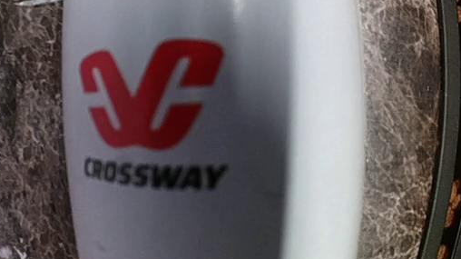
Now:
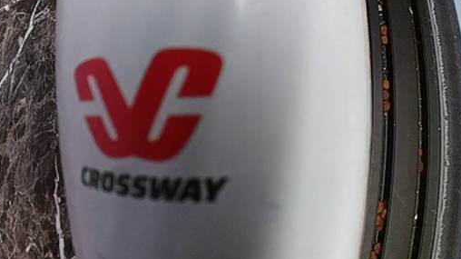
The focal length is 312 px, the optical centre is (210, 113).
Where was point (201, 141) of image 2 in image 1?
moved
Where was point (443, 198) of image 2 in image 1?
out of view
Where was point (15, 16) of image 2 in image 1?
out of view
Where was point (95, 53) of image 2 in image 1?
moved
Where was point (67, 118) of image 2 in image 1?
moved
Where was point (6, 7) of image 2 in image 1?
out of view
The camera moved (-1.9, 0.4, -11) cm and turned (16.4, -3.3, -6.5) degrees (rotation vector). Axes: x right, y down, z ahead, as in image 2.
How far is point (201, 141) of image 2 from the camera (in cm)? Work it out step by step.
In image 1: it moved, so can't triangulate
Estimated depth ≈ 4.7 cm
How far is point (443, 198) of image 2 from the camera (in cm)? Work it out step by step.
In image 1: out of view, so can't triangulate
Estimated depth ≈ 17.2 cm
